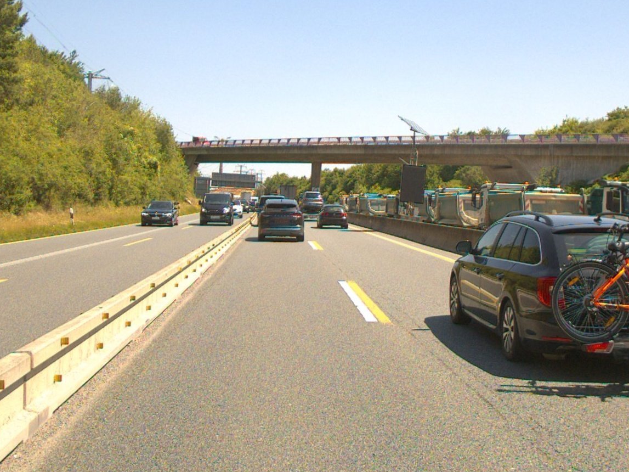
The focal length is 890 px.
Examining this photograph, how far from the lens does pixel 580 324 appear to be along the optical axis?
23.7 feet

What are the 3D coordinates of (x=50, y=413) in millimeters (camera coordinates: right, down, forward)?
(-1818, 1163, 6123)

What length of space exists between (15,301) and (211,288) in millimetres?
3646

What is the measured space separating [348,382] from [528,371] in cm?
185

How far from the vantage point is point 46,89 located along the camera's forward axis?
6357 centimetres

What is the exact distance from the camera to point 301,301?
45.5 feet

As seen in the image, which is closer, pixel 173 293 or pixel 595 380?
pixel 595 380

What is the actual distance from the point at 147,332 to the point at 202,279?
274 inches

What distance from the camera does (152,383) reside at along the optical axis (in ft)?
24.2

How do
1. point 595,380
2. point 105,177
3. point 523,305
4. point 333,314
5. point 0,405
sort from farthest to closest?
1. point 105,177
2. point 333,314
3. point 523,305
4. point 595,380
5. point 0,405

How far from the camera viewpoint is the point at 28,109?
58.1 metres

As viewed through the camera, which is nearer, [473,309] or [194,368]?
[194,368]

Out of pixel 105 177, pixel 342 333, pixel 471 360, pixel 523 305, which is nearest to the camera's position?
pixel 523 305

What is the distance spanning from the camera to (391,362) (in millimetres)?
8612

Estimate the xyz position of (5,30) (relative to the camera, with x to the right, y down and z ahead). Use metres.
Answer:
(-18.15, -11.47, 51.30)

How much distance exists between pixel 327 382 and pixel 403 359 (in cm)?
134

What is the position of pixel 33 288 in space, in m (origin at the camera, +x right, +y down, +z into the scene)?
(-4.71, 0.85, 14.85)

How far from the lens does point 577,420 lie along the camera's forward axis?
657 cm

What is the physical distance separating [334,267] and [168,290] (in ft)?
28.9

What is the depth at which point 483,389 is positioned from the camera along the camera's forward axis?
7454 millimetres

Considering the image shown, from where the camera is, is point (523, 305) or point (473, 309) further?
point (473, 309)

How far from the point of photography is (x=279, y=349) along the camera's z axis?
30.3 ft

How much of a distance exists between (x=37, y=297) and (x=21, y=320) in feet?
8.39
